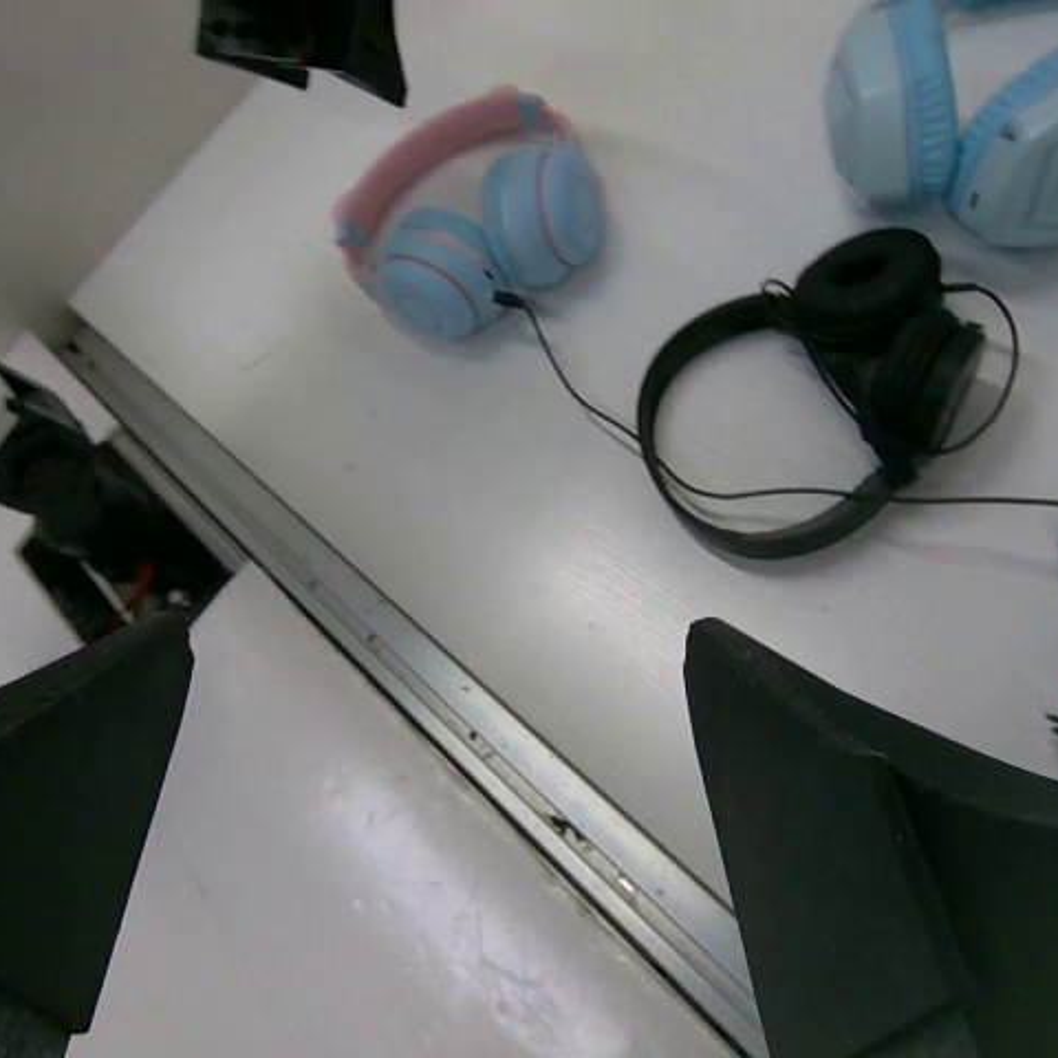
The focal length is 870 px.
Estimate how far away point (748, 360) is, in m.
0.478
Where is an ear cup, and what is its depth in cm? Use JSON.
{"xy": [435, 276], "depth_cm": 51.5}
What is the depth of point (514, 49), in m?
0.670
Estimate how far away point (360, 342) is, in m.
0.612
